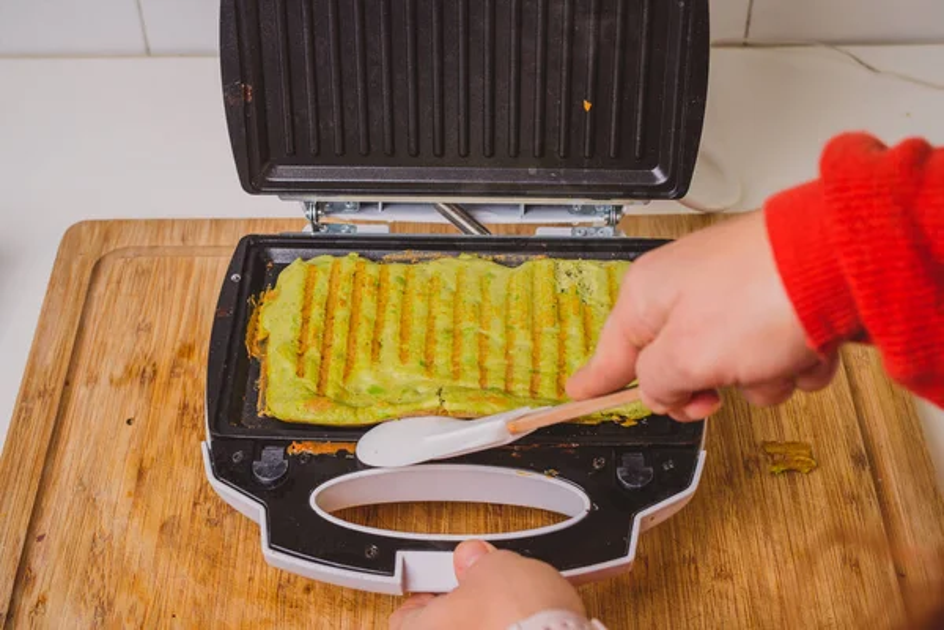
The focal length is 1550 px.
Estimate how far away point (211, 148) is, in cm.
108.0
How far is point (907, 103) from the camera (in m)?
1.097
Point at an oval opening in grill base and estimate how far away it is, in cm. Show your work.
Pixel: (452, 500)
Edges: (313, 500), (590, 503)
Size in pixels = sqrt((590 - 313)**2 + (503 - 500)**2) = 277 px
Physical size ~ 14.4 cm
Distance = focal length * physical size / size in pixels = 1550 * 14.4 / 277 = 80.6 cm
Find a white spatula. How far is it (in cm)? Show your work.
Pixel: (471, 432)
Edges: (357, 454), (637, 397)
Size in pixels = sqrt((637 - 357)**2 + (454 - 397)**2) = 286 px
Physical size ~ 14.2 cm
Distance = focal length * physical size / size in pixels = 1550 * 14.2 / 286 = 77.0 cm
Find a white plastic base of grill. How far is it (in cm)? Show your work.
Pixel: (444, 490)
Edges: (236, 509), (689, 500)
Size in pixels = sqrt((689 - 236)**2 + (509 - 500)**2) = 453 px
Physical size ~ 23.1 cm
Distance = focal length * physical size / size in pixels = 1550 * 23.1 / 453 = 79.0 cm
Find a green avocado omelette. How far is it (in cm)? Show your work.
Pixel: (427, 336)
Edges: (250, 352), (603, 320)
Size in pixels = sqrt((603 - 250)**2 + (352 - 320)**2) = 354 px
Physical size ~ 19.1 cm
Distance = focal length * physical size / size in pixels = 1550 * 19.1 / 354 = 83.6 cm
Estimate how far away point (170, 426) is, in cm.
87.0
